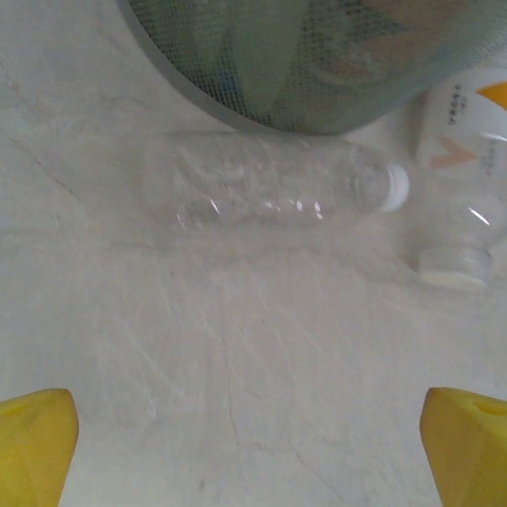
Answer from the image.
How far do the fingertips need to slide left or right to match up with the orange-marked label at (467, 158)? About 13.7 cm right.
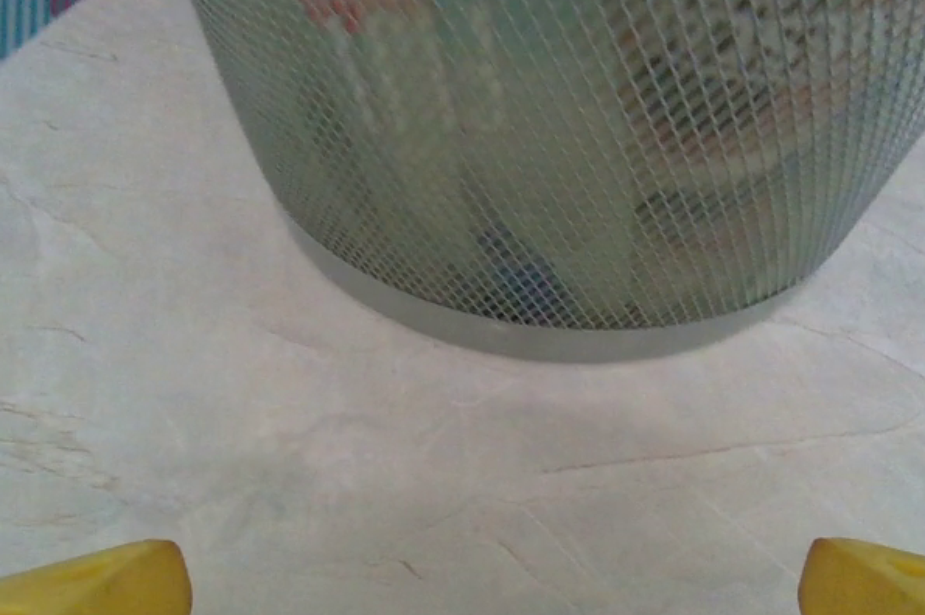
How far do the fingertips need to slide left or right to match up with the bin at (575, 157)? About 1.5 cm right.
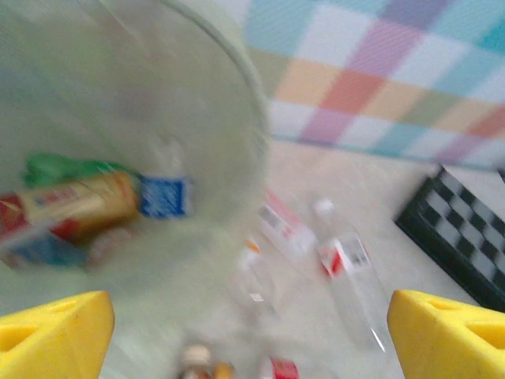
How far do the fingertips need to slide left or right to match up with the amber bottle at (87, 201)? About 16.4 cm left.
